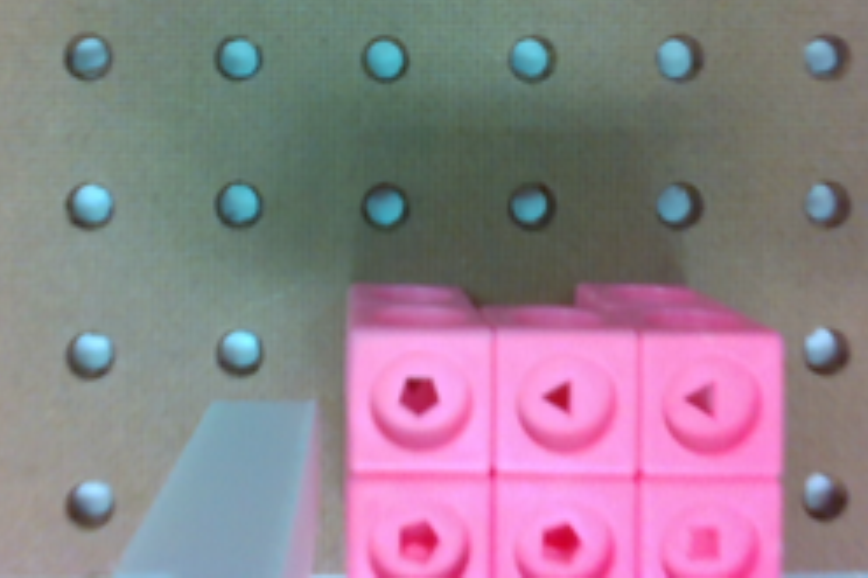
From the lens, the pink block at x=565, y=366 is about 0.142 metres away.
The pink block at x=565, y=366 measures 0.018 metres across.
